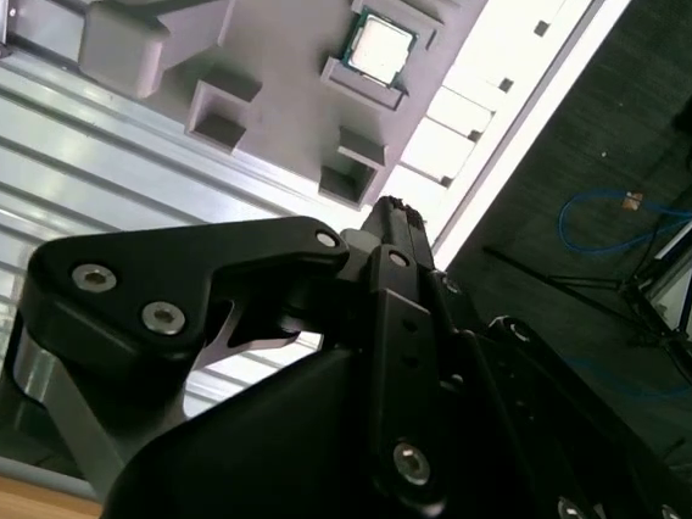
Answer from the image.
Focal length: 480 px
(1) Compute the depth of the table at (x=91, y=127) in camera coordinates. Answer in centimetres.
Solution: 35.8 cm
(2) What distance is there between the table at (x=91, y=127) and the tray at (x=274, y=40)? Answer in centimetres.
Solution: 15.5 cm
(3) At what distance from the camera does the tray at (x=274, y=40) appear? Answer in centimetres.
Solution: 31.3 cm
